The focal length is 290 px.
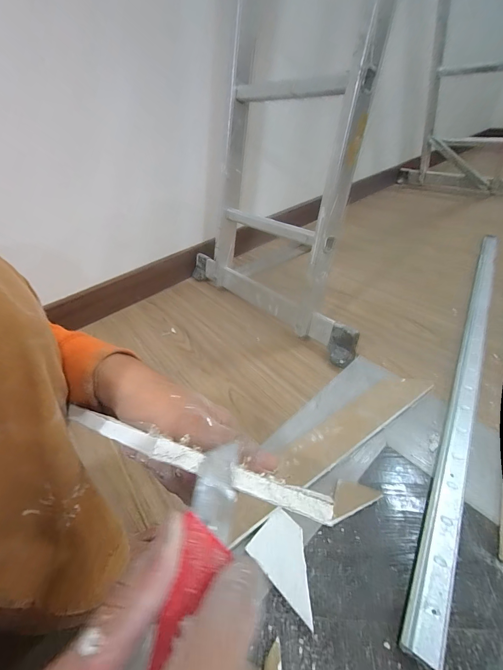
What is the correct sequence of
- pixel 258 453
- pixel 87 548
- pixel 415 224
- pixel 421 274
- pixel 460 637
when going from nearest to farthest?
pixel 87 548
pixel 460 637
pixel 258 453
pixel 421 274
pixel 415 224

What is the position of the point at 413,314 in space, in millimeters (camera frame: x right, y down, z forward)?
(449, -62, 774)

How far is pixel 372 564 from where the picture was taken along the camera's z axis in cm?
39.5

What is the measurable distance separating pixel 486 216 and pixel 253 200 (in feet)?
3.239

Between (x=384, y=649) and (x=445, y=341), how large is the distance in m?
0.575

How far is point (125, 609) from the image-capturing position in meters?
0.116

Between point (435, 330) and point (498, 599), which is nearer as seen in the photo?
point (498, 599)

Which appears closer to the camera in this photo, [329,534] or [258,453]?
[329,534]

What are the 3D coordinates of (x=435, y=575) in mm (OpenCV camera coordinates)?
(227, 291, 365)

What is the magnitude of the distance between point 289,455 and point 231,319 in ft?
1.463

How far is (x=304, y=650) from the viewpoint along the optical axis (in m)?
0.351

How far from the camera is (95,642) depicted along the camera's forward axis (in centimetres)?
11.1

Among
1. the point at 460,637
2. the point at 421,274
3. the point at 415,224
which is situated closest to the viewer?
the point at 460,637

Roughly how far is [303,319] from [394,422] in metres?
0.290

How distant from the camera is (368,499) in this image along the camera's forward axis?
448 mm

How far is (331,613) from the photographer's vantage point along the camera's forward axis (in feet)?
1.212

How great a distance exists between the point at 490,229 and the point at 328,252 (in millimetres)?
886

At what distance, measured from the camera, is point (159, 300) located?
0.972 metres

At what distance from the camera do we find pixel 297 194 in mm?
1161

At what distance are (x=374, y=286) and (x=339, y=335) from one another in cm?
34.7

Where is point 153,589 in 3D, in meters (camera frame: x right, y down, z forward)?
(-0.037, 0.097, 0.119)

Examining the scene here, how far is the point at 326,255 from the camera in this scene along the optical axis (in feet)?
2.035

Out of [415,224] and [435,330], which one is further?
[415,224]
